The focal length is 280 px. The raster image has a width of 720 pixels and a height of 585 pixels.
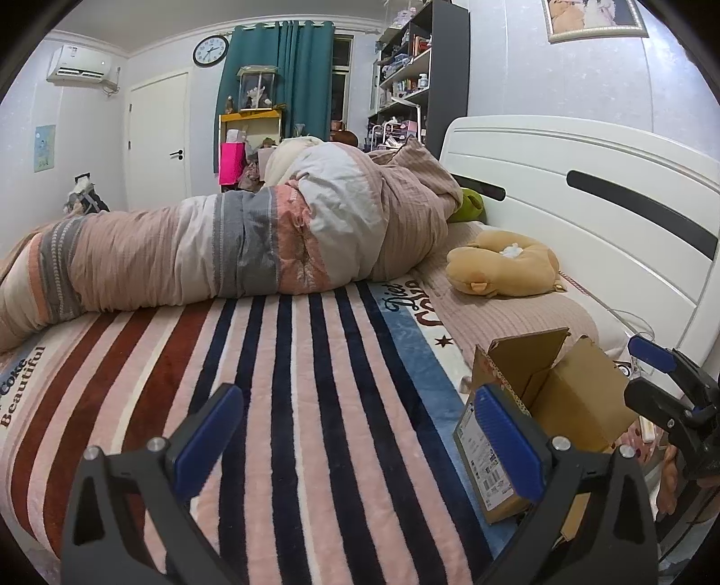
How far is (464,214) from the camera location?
856 mm

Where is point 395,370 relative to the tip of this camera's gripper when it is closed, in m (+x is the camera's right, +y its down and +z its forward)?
(0.065, 0.081, 0.342)

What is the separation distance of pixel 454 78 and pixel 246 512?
190.9 centimetres

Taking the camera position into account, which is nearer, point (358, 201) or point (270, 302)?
point (358, 201)

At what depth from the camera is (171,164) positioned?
2.235m

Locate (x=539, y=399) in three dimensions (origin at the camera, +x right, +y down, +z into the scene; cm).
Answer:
(26.9, 14.2, 32.9)

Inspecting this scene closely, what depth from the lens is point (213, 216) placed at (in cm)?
54.7

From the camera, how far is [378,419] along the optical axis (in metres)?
0.379

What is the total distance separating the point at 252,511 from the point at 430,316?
52.7 centimetres

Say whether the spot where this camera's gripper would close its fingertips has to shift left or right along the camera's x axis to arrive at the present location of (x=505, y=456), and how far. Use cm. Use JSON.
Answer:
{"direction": "right", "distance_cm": 5.2}

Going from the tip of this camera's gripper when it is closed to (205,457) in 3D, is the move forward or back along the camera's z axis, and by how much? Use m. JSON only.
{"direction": "back", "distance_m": 0.059}

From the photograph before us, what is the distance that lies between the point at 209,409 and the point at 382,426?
0.326 m

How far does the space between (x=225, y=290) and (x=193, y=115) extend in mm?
2846

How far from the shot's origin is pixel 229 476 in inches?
10.58

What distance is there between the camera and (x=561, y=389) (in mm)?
287

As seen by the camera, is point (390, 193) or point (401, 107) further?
point (401, 107)

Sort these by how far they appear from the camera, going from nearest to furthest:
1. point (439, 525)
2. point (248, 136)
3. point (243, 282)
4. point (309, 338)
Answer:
point (439, 525) → point (309, 338) → point (243, 282) → point (248, 136)

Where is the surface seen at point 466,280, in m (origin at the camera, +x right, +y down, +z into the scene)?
(0.222, -0.051, 0.541)

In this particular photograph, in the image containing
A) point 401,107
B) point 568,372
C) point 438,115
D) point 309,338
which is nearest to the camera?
point 568,372

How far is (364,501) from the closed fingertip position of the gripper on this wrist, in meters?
0.240

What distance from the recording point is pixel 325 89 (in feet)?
7.090

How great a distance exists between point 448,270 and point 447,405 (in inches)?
11.77

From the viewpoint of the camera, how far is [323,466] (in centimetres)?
30.5

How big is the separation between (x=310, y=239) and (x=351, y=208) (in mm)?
118

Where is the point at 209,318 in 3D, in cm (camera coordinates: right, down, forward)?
(-34.0, 3.1, 56.1)

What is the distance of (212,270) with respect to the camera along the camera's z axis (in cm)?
54.7
